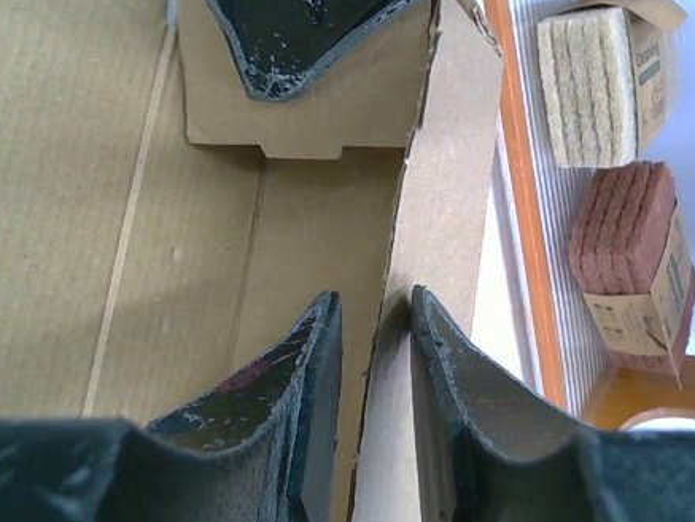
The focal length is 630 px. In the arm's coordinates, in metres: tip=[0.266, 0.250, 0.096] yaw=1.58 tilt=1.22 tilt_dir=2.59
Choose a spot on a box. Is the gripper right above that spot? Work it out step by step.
Box: at (91, 263)
Going straight down, the gripper lands at: (377, 304)
Error right in the image ≈ -0.022 m
Error up in the image ≈ 0.009 m
Image right, in the arm's axes = (cos(yaw), sin(yaw)) = (cos(1.58), sin(1.58)) = (-0.009, 1.000)
Image up, in the arm's axes = (-sin(yaw), cos(yaw)) = (-1.000, -0.009)
Move = error right × image right + error up × image up = -0.022 × (-0.009, 1.000) + 0.009 × (-1.000, -0.009) = (-0.009, -0.022) m
Target = tip + move = (0.266, 0.250) + (-0.009, -0.022) = (0.257, 0.228) m
Length of the move = √((-0.009)² + (-0.022)²) = 0.024 m
Lined up (within 0.02 m)? 0.024 ≥ 0.02, so no
